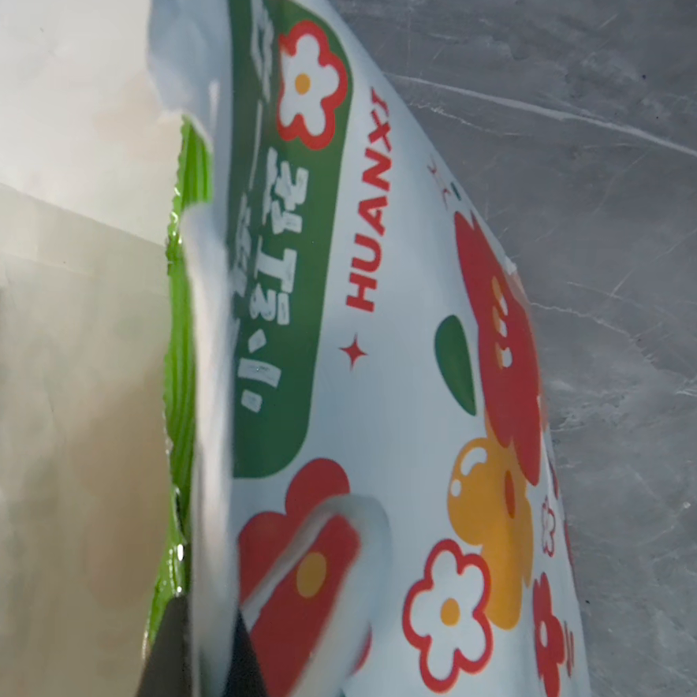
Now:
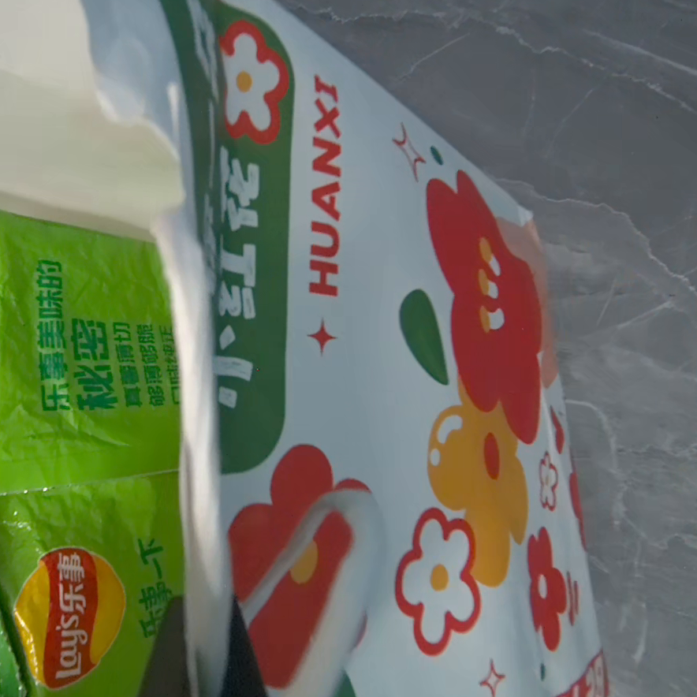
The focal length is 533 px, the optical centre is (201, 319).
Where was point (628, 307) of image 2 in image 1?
hidden
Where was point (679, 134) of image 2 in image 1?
[464, 147]
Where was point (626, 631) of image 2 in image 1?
hidden
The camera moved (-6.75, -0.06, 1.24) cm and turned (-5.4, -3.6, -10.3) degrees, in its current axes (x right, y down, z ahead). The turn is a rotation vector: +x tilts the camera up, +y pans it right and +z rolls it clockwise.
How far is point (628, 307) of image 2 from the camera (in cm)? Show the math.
Match in image 1: hidden, so can't triangulate
Estimated depth ≈ 29.5 cm
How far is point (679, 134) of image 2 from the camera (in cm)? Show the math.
Match in image 1: (464, 147)
Lens distortion: small, but non-square pixels can throw off triangulation
Estimated depth ≈ 30.4 cm
